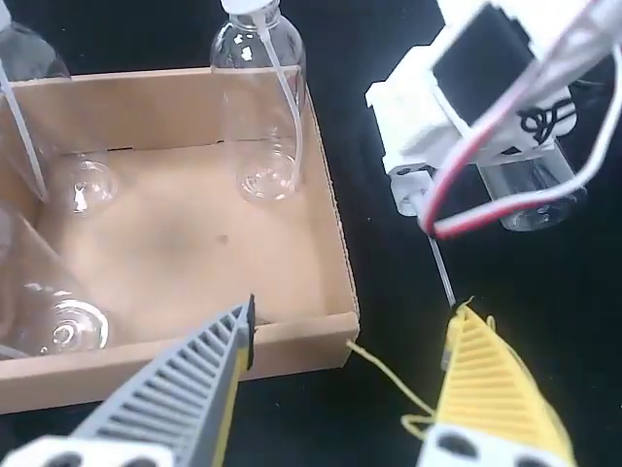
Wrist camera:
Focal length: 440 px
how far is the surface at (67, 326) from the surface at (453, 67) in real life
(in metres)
0.208 meters

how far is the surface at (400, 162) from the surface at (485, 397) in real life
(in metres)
0.115 meters

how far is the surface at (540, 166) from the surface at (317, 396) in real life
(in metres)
0.169 meters

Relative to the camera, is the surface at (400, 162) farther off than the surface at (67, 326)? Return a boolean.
false

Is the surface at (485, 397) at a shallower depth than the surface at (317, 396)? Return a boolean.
true

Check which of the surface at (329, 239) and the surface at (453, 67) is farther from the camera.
the surface at (329, 239)

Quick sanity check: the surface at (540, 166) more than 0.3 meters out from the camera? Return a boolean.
false

